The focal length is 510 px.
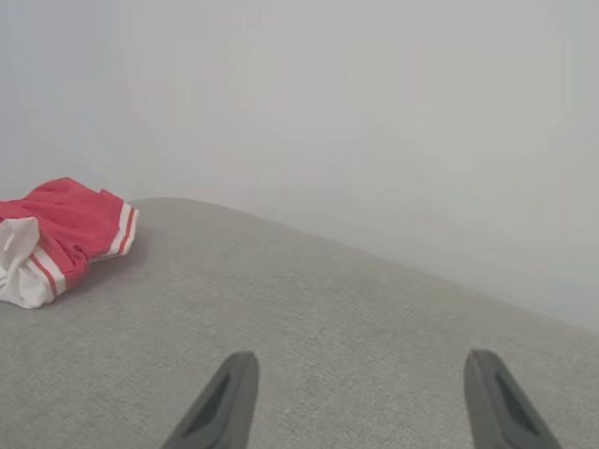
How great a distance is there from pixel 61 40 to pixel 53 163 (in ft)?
0.908

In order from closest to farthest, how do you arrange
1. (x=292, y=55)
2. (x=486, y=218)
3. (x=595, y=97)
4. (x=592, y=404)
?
(x=592, y=404) < (x=595, y=97) < (x=486, y=218) < (x=292, y=55)

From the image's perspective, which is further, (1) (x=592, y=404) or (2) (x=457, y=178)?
(2) (x=457, y=178)

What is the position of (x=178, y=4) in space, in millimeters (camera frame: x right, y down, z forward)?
(-147, -269, 667)

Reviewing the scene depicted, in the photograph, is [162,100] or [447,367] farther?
[162,100]

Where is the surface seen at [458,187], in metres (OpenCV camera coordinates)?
(0.165, -0.038, 0.518)

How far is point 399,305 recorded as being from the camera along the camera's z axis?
37.5 centimetres

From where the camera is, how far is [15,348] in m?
0.377

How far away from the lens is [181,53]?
2.306 feet

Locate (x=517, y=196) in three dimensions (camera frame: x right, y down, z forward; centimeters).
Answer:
(21.2, -2.7, 48.0)

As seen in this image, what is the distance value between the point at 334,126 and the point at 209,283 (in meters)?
0.255

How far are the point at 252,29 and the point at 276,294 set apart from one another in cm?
34.9

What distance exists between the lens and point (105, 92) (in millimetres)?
833

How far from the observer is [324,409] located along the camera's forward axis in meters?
0.284

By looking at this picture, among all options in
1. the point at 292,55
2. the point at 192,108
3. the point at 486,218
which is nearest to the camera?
the point at 486,218

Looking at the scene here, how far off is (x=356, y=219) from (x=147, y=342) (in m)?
0.328

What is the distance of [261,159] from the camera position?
690 mm

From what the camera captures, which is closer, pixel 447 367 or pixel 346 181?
pixel 447 367

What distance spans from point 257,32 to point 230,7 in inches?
1.79

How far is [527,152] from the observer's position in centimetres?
46.0

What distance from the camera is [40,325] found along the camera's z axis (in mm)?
398

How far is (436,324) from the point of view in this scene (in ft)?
1.148

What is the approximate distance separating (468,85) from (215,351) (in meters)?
0.330
